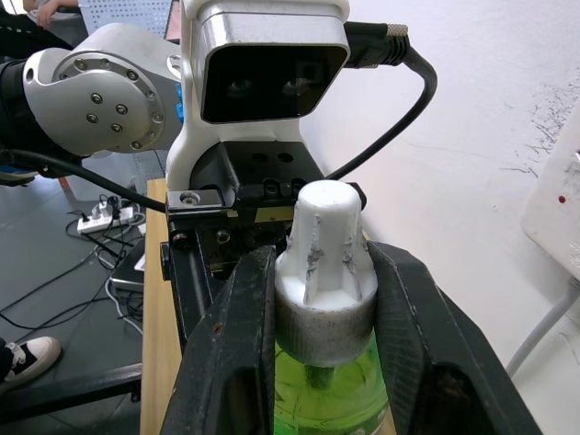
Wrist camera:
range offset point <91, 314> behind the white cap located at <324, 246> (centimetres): 91.6
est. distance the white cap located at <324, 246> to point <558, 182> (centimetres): 20.4
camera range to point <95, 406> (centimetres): 83.7
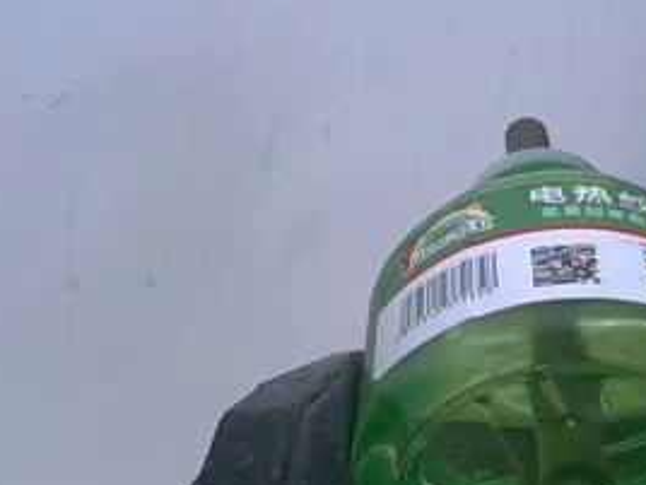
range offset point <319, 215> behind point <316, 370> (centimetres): 25.4
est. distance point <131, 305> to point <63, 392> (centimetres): 3.1
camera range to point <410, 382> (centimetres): 8.7
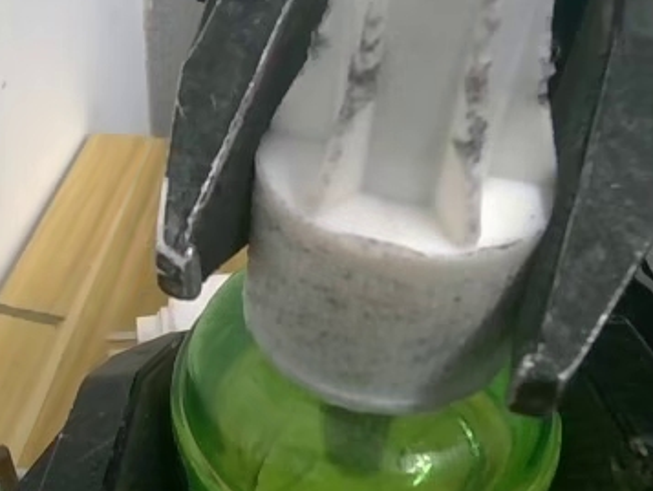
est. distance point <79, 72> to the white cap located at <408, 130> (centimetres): 56.2
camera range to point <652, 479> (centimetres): 6.2
